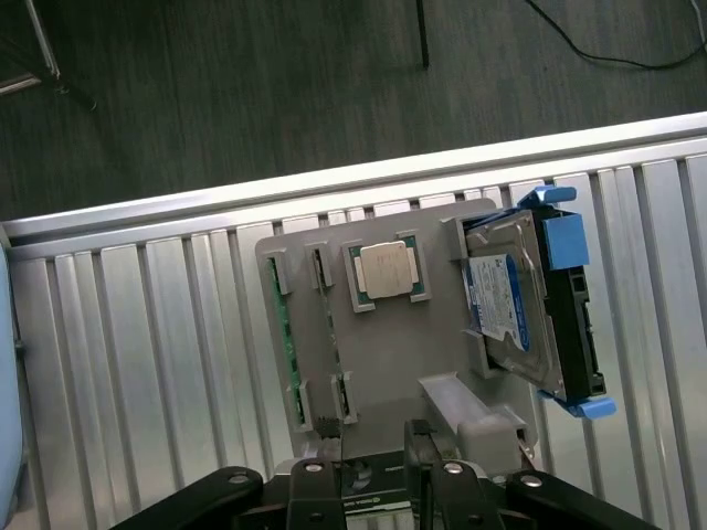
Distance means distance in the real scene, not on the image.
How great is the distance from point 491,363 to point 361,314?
110 mm

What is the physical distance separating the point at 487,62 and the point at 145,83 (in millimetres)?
982

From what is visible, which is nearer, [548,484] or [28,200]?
[548,484]

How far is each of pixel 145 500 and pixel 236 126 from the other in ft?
3.46

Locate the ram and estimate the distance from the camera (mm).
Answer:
(285,345), 345 mm

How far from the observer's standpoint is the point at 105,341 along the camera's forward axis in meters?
0.37

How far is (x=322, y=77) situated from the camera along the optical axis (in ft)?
4.05

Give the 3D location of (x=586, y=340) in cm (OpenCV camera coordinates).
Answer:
(12.0, 3.6, 22.2)

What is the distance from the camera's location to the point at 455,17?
4.120ft

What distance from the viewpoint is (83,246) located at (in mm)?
371

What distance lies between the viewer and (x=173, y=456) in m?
0.37

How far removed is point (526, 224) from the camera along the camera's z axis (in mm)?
227

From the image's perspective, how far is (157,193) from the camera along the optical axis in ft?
3.96

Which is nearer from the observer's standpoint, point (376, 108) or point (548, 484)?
point (548, 484)

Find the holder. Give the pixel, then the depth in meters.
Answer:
(381, 354), 0.366 meters

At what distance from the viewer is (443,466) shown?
0.334 feet

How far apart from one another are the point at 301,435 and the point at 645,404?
30.1cm

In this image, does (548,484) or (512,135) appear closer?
(548,484)

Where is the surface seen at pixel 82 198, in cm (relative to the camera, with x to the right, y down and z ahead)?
(-75.2, -20.0, 119.9)
